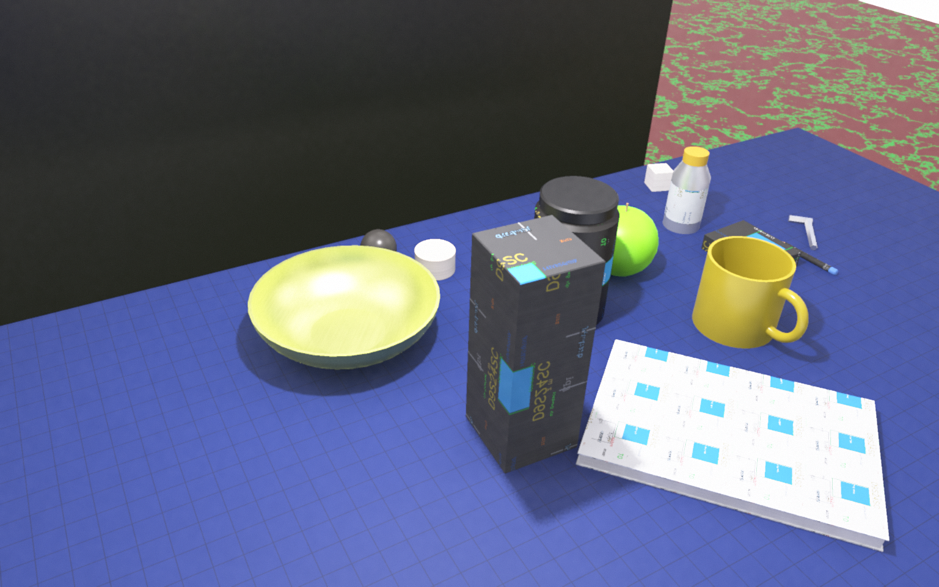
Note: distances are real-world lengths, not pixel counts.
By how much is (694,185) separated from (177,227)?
2.575 ft

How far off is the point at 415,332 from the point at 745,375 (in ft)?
1.051

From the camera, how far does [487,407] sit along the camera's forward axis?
2.113ft

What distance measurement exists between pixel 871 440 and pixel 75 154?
3.429 feet

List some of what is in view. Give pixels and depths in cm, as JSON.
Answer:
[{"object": "cube", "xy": [658, 177], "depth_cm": 106.2}, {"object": "pen", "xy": [816, 262], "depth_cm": 92.3}]

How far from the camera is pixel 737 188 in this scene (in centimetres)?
109.0

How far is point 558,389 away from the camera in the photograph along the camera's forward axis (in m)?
0.615

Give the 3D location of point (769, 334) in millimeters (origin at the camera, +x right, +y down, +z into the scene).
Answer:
(307, 42, 781)

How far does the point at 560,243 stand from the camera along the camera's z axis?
0.578m

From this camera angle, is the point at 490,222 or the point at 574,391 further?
the point at 490,222

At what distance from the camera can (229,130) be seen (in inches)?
45.99

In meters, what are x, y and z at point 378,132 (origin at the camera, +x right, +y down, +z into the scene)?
(-0.155, -0.273, 1.297)

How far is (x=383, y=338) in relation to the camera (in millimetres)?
782

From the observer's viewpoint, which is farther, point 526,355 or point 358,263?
point 358,263

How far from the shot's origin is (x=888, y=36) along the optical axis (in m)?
4.556

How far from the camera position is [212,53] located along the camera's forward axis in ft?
3.596

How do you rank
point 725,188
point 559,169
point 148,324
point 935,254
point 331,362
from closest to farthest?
point 331,362
point 148,324
point 935,254
point 725,188
point 559,169

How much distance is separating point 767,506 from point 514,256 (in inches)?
11.30
